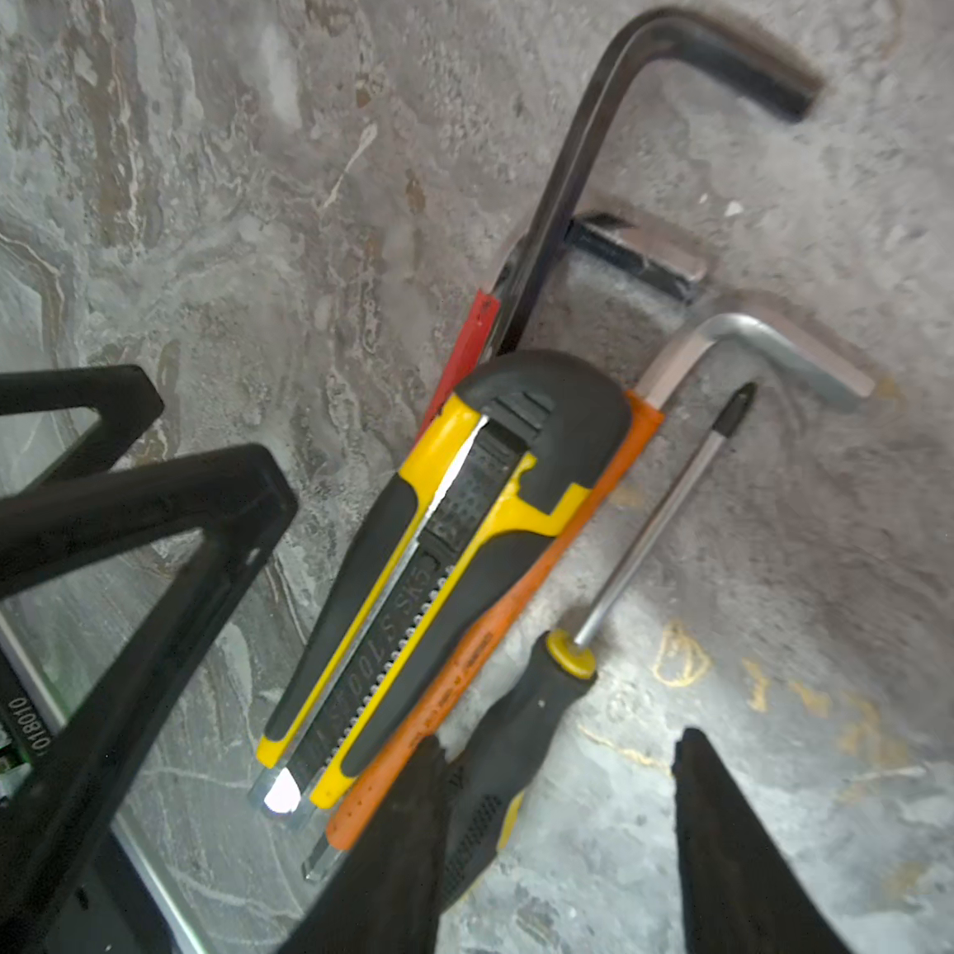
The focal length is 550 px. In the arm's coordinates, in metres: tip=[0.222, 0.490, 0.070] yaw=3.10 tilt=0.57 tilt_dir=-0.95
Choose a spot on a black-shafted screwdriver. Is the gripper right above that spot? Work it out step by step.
Black-shafted screwdriver: pixel (493, 770)
Spot straight below the gripper: (623, 648)
Error right in the picture ≈ -0.029 m
Error up in the picture ≈ -0.026 m
Picture right, in the arm's axes = (cos(yaw), sin(yaw)) = (cos(3.10), sin(3.10)) = (-0.999, 0.042)
Picture up, in the arm's axes = (-sin(yaw), cos(yaw)) = (-0.042, -0.999)
Move = error right · picture right + error up · picture up = -0.029 · (-0.999, 0.042) + (-0.026) · (-0.042, -0.999) = (0.030, 0.025) m
New position = tip + move = (0.222, 0.490) + (0.030, 0.025) = (0.252, 0.515) m
Length of the move = √(0.030² + 0.025²) = 0.039 m
Lined up (within 0.02 m)? 0.039 ≥ 0.02, so no
